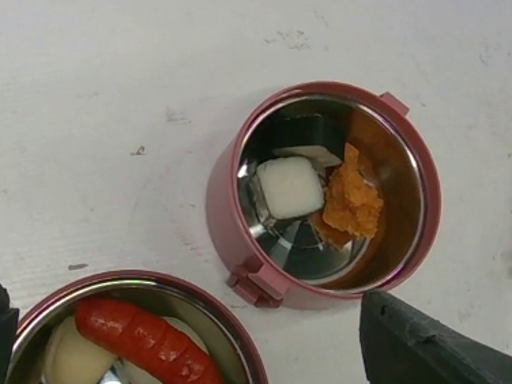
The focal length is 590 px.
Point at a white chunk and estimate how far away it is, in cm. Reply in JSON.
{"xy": [289, 179], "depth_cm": 40.3}
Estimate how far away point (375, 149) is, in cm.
41.7
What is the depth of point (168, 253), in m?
0.408
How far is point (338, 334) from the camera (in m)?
0.422
